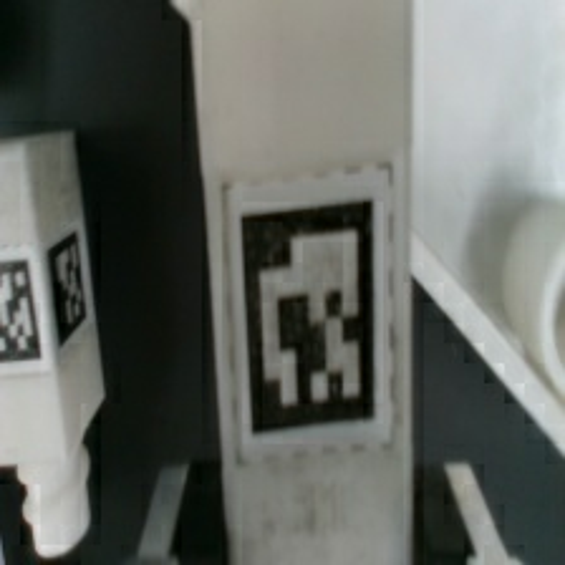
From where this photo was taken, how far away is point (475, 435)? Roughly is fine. 17 centimetres
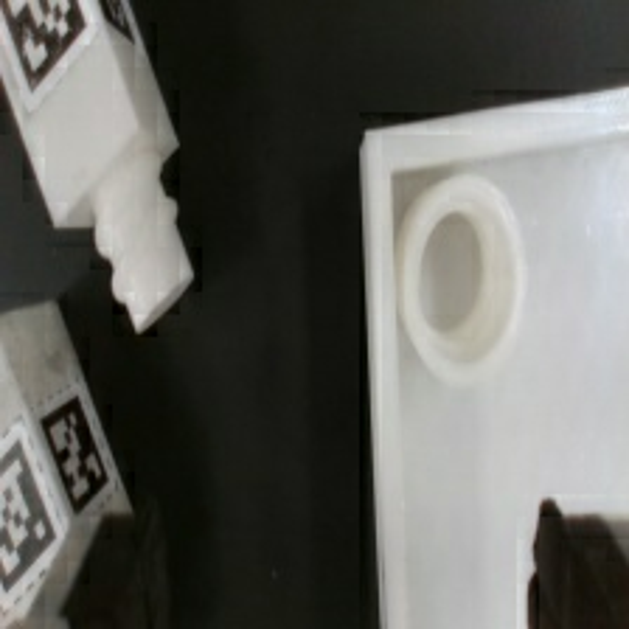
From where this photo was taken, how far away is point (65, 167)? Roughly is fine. 13 centimetres
